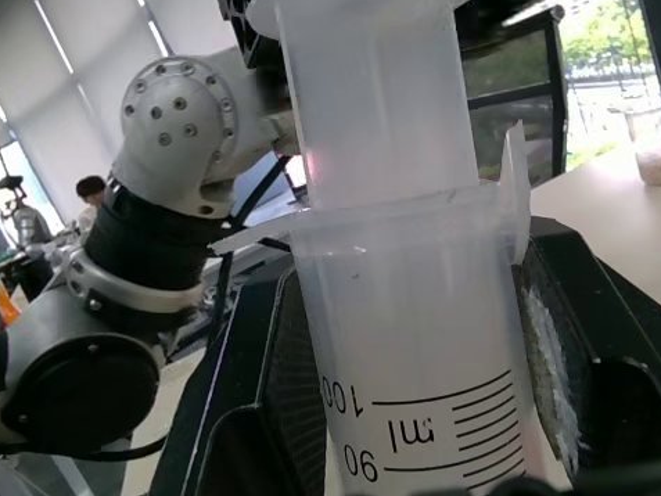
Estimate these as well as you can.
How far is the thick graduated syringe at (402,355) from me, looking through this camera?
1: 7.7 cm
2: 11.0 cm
1
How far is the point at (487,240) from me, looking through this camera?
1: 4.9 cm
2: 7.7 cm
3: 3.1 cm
2
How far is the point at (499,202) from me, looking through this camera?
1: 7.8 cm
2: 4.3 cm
1
